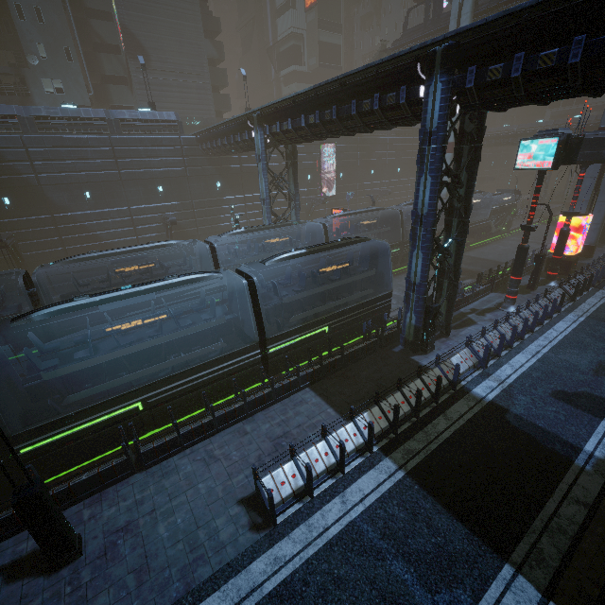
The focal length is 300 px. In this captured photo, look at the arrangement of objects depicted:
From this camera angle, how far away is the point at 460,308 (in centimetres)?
1889

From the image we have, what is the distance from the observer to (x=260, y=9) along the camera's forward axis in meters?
56.0

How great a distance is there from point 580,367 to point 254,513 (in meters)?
14.6

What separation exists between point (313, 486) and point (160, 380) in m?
6.16

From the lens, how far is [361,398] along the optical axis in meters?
12.2

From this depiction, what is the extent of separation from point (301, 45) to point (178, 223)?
4446 cm

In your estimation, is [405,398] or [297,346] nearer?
[405,398]

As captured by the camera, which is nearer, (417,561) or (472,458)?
(417,561)

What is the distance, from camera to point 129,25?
33156 millimetres

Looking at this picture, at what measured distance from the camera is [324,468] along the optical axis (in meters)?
9.06

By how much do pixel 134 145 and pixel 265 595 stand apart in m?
32.9

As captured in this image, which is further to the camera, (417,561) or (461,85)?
(461,85)

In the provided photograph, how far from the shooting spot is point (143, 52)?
3447cm

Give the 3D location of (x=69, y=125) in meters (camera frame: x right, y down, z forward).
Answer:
(-19.49, -14.82, 25.30)

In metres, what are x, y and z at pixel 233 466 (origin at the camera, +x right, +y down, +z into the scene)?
(-2.22, 5.24, 9.66)

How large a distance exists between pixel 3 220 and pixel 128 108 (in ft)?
73.9

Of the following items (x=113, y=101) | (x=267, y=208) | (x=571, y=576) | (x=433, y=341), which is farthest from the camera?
(x=113, y=101)

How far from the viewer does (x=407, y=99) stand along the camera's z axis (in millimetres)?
11602

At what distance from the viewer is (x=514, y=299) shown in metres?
18.2

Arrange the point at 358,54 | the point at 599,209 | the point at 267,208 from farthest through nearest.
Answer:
1. the point at 358,54
2. the point at 599,209
3. the point at 267,208

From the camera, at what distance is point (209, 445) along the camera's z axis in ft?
34.2

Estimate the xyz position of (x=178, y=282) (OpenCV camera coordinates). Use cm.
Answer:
(-451, -74, 1098)

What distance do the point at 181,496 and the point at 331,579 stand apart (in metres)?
4.65
